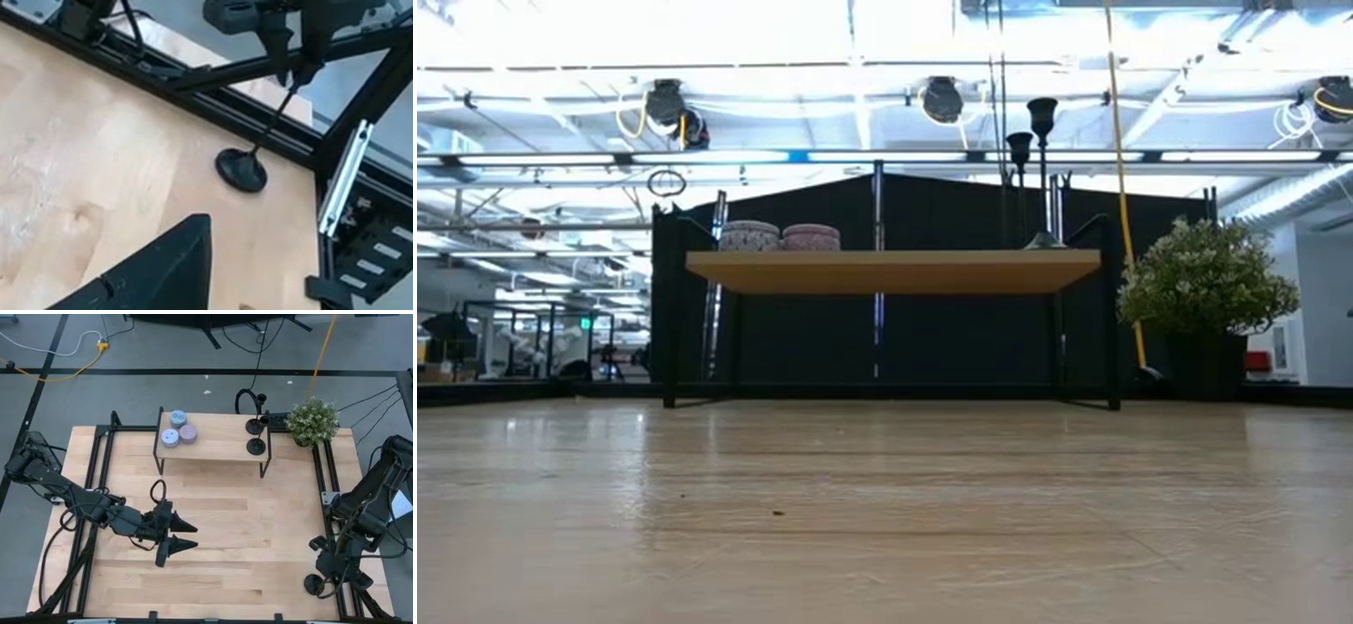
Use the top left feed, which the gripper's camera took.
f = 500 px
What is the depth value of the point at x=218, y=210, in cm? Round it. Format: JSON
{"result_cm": 55}

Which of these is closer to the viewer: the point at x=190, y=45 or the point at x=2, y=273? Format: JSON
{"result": "point at x=2, y=273"}

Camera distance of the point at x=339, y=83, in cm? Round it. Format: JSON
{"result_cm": 296}

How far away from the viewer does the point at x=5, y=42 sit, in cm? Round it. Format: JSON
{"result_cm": 59}

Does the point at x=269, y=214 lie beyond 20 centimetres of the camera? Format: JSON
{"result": true}

